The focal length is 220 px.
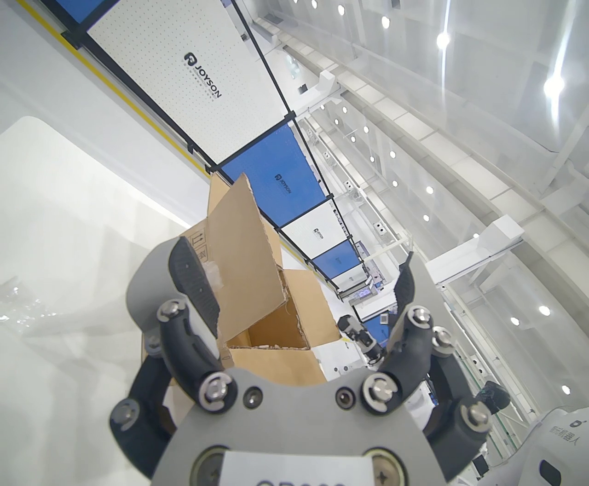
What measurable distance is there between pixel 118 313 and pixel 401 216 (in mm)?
7587

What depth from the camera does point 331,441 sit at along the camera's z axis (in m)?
0.051

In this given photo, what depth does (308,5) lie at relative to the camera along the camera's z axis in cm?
637.6

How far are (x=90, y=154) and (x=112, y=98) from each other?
77.8 centimetres

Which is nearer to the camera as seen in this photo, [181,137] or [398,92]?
[181,137]

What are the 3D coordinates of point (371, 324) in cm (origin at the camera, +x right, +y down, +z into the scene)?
(207.4, 235.1, 628.0)

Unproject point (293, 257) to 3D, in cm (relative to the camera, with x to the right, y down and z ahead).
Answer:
(-10.9, 26.1, 413.6)

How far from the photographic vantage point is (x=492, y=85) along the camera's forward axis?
374.9 centimetres

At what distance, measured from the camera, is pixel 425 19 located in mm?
3976

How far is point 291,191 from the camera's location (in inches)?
125.03

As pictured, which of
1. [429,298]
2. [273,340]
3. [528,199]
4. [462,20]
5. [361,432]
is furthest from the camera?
[528,199]

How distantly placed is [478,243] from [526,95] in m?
2.910

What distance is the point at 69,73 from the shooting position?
50.48 inches

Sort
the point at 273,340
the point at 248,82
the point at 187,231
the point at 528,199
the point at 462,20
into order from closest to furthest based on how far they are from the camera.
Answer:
the point at 187,231
the point at 273,340
the point at 248,82
the point at 462,20
the point at 528,199

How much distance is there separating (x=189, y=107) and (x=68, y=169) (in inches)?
83.60

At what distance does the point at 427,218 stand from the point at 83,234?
746.7 centimetres

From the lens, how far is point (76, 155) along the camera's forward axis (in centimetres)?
39.5

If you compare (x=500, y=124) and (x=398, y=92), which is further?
(x=398, y=92)

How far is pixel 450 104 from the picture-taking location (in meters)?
4.650

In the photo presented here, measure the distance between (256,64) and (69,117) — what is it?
150.3 centimetres

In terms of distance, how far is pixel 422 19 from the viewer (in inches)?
158.67

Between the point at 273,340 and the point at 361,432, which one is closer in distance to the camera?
the point at 361,432

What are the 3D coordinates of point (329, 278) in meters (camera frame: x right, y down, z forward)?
(0.761, 0.889, 5.500)
